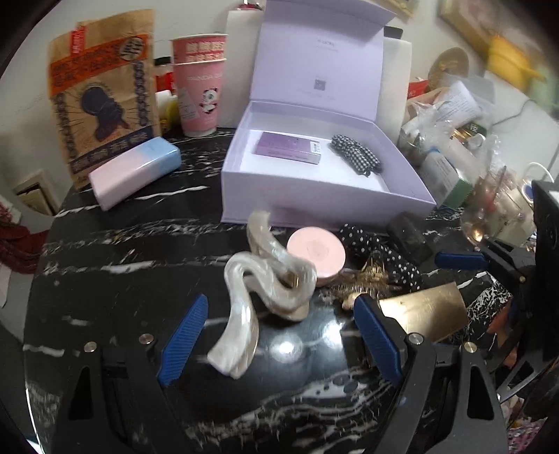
Relative to the camera, is point <365, 62> farther off than point <128, 321>? True or false?
Answer:
True
What depth would a depth sensor at the camera report for point <326, 226>? Use a full sentence.
Answer:
The camera is separated from point <326, 226> by 213 millimeters.
Depth to point <315, 371>, please. Use a full sentence.
Answer:
From the viewpoint of this photo, point <315, 371> is 131 millimeters away.
Estimate the distance between the camera and the point @ <136, 171>. Use a full sentence.
Answer:
The camera's distance to the point @ <136, 171> comes out to 202 millimeters.
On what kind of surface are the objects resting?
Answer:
The objects are resting on a glossy black surface with white, marble-like veining.
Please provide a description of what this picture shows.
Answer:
The picture shows black gripper fingers with blue tips in front of a white looped strap, a round pink-topped item, a hair claw clip and an open pale purple box, with a paper bag, a patterned cup and assorted clutter behind them.
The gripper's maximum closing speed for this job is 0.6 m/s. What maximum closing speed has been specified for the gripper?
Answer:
The specified maximum closing speed is 0.6 m/s.
